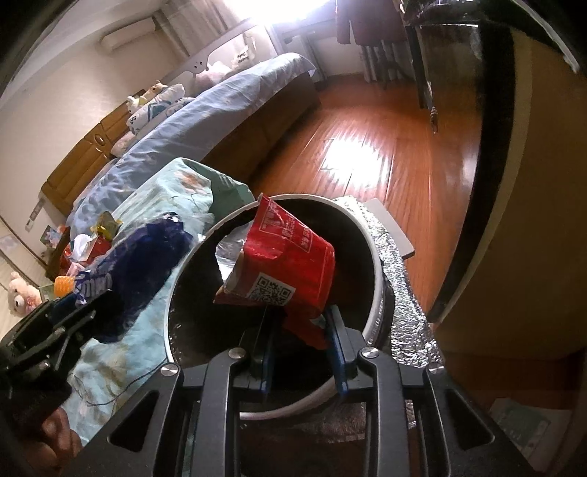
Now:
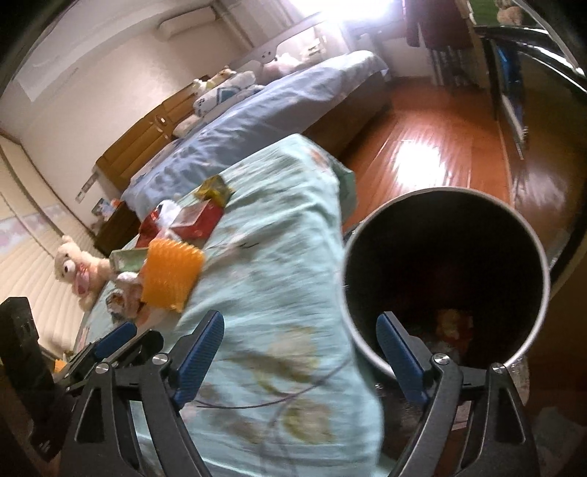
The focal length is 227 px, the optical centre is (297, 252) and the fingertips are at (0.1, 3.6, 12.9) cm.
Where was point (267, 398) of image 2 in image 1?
[109, 398]
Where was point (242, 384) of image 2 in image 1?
[101, 387]
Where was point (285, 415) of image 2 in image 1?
[115, 410]
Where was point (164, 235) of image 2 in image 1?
[73, 269]
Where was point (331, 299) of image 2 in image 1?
[142, 323]
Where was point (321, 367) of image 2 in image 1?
[127, 376]
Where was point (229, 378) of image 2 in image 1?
[97, 383]
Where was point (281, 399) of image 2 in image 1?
[113, 399]
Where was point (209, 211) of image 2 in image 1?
[99, 246]
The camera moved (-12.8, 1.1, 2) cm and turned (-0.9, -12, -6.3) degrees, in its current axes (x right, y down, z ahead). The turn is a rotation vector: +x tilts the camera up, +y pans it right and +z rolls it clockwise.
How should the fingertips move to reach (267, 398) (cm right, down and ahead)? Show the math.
Same point in image 1: (109, 398)
Lens distortion: too large to triangulate
Estimated depth ≈ 12.4 cm
Right of the camera ≈ -2.0 cm
Down from the camera ≈ 9.5 cm
From the fingertips = (right, down, depth) - fingertips = (-2.0, 9.5, 12.4) - (0.1, 3.6, 12.9) = (-2.1, 5.9, -0.5) cm
Would closing now pinch that exact spot? no
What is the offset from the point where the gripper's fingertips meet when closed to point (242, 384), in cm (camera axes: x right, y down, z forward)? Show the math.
Same point in image 1: (101, 387)
Lens distortion: too large to triangulate
Estimated depth ≈ 13.7 cm
Right of the camera ≈ -3.9 cm
Down from the camera ≈ 9.4 cm
From the fingertips = (right, down, depth) - fingertips = (-3.9, 9.4, 13.7) - (0.1, 3.6, 12.9) = (-4.0, 5.8, 0.8) cm
Would closing now pinch that exact spot? no
